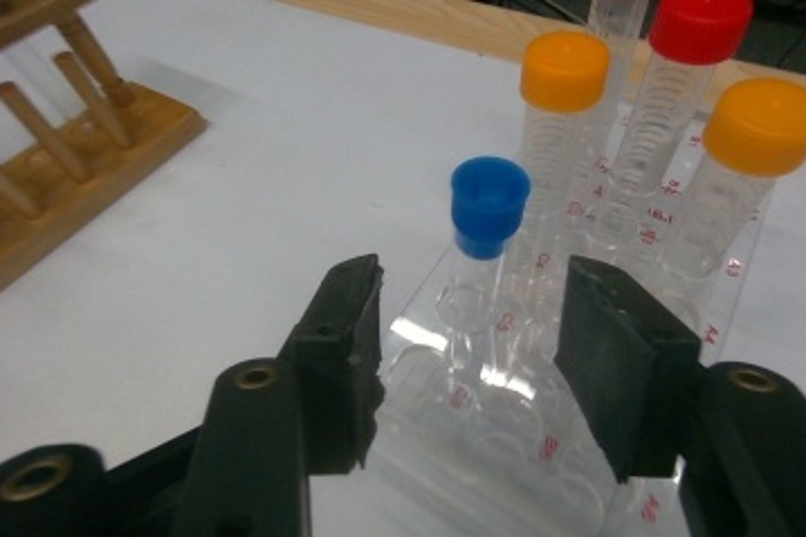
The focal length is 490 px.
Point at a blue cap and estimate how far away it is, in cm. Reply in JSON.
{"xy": [488, 178], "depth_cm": 10.3}
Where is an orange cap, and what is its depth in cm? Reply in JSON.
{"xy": [564, 57], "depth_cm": 11.7}
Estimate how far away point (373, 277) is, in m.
0.093
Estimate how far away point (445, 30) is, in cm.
39.2
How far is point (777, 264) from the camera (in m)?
0.221
